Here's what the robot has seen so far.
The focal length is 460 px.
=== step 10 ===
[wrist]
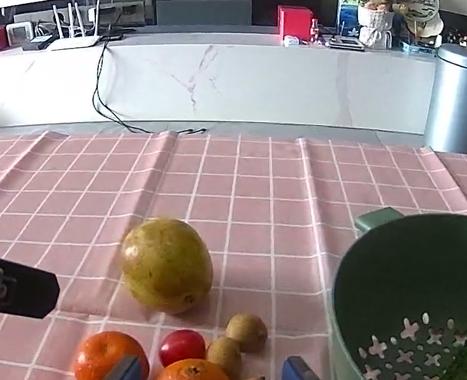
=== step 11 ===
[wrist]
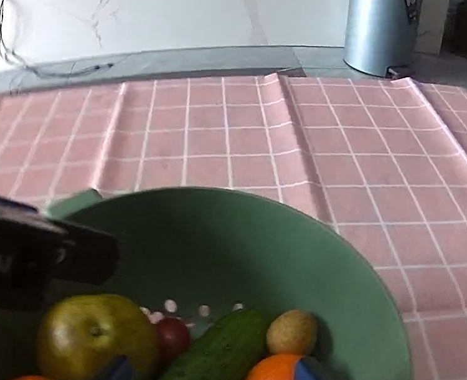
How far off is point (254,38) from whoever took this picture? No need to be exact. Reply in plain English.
Roughly 1660 mm.

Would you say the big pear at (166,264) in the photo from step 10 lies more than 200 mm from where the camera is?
yes

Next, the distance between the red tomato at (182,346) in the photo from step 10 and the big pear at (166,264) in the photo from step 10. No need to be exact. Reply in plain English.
Roughly 52 mm in a straight line.

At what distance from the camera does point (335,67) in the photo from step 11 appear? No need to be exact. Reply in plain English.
That's 1557 mm.

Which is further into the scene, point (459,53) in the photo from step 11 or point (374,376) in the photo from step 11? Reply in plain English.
Looks like point (459,53) in the photo from step 11.

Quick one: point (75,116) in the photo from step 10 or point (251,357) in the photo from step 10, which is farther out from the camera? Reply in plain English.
That's point (75,116) in the photo from step 10.

